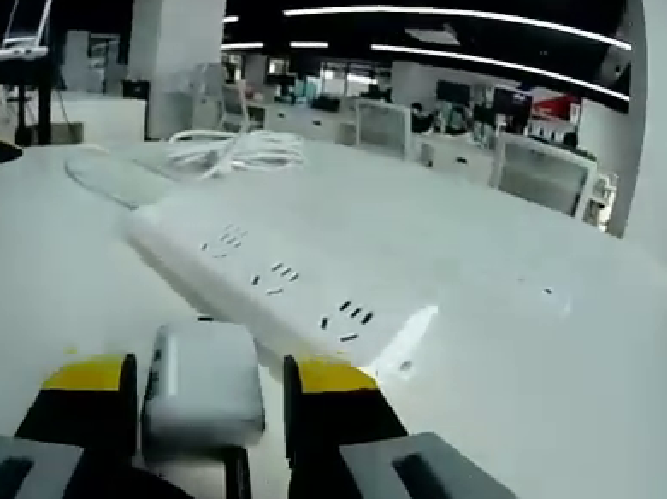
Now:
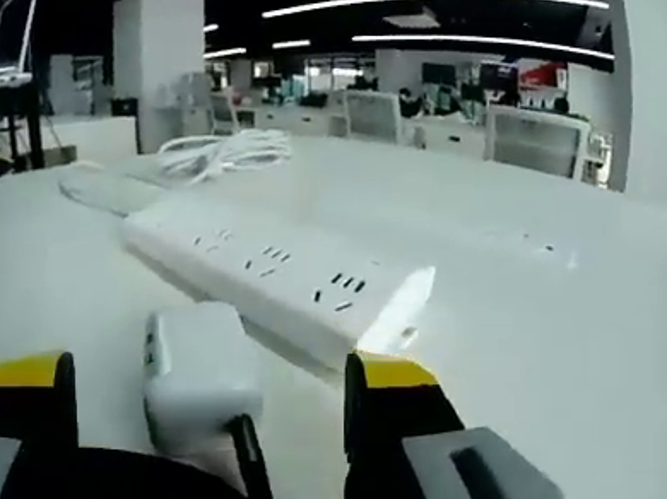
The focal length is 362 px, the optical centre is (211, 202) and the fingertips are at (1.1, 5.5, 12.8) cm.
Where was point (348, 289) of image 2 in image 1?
[354, 320]
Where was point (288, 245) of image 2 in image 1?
[296, 264]
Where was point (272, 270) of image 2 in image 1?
[280, 290]
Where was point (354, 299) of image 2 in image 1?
[360, 331]
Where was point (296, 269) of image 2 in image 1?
[304, 291]
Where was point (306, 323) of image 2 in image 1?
[310, 350]
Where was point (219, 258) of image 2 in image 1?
[226, 269]
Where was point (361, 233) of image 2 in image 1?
[364, 256]
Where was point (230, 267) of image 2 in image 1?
[237, 280]
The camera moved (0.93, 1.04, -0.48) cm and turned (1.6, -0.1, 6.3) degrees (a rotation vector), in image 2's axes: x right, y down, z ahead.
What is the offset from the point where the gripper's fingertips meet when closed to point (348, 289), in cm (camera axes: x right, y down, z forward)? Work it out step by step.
Match in image 1: (354, 320)
Lens distortion: too large to triangulate
Depth ~ 15.3 cm
Right of the camera ~ 6.2 cm
Down from the camera ~ 4.0 cm
Offset = (right, down, depth) - fingertips = (6.2, 4.0, 15.3) - (1.1, 5.5, 12.8) = (5.1, -1.5, 2.5) cm
If I closed now, would that point be between the fingertips? no
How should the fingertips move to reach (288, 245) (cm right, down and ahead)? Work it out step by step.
Match in image 1: (296, 264)
Lens distortion: small
Corrected for the turn = (296, 264) rotated by (-1.6, 0.1, -6.3) degrees = (304, 265)
Parallax in y = 265 - 245 = 20 px
Pixels from centre = 265 - 202 = 63 px
Depth = (focal length * move down - pixels from centre * move ahead) / parallax = (362 * 1.04 - 63 * (-0.48)) / 20 = (376.48 - (-30.24)) / 20 = 406.72 / 20 = 20.3 cm
Right of the camera = (x - centre x) * depth / focal length = (288 - 211) * 20.3 / 362 = 4.3 cm
Down from the camera = (y - centre y) * depth / focal length = (245 - 202) * 20.3 / 362 = 2.4 cm
Offset = (right, down, depth) - fingertips = (4.3, 2.4, 20.3) - (1.1, 5.5, 12.8) = (3.2, -3.1, 7.5) cm
If I closed now, would that point be between the fingertips? no
